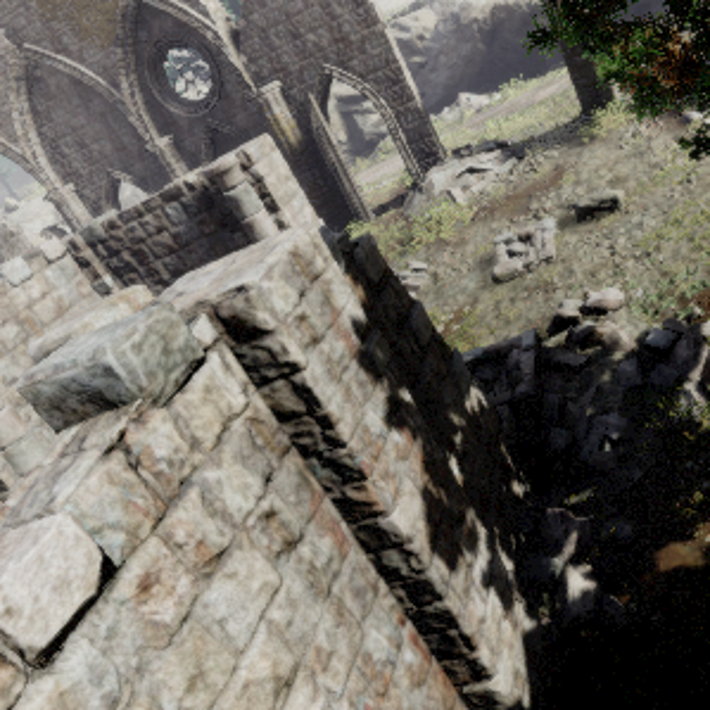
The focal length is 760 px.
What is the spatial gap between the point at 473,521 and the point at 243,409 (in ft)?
9.49

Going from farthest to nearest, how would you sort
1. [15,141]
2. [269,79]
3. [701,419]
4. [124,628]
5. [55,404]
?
1. [15,141]
2. [269,79]
3. [701,419]
4. [55,404]
5. [124,628]

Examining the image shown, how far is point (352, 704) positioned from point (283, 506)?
1454 millimetres

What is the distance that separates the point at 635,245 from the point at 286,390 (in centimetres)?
1021

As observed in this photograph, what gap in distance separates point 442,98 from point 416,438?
3018 cm

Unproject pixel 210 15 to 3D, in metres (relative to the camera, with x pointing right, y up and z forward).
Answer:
(-3.62, 8.98, 21.17)

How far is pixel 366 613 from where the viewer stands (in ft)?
19.0

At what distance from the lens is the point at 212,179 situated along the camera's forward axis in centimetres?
1582

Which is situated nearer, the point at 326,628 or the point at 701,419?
the point at 326,628

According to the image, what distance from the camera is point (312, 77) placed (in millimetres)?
21211

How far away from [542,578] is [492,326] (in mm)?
6456

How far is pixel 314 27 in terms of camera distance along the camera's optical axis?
2050cm

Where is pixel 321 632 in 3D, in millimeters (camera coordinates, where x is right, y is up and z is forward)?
(-186, -1896, 5253)

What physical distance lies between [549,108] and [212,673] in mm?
22028

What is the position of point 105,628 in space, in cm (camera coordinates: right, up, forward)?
(-114, -130, 384)

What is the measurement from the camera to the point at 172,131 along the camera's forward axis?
77.6 ft

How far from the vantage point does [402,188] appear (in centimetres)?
2406

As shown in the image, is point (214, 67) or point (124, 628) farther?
point (214, 67)

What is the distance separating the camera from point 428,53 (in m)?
33.8

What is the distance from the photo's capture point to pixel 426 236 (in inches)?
731

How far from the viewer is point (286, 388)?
5406 millimetres

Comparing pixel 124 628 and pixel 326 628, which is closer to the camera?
pixel 124 628

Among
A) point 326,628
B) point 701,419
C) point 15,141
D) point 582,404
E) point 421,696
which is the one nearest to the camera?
point 326,628
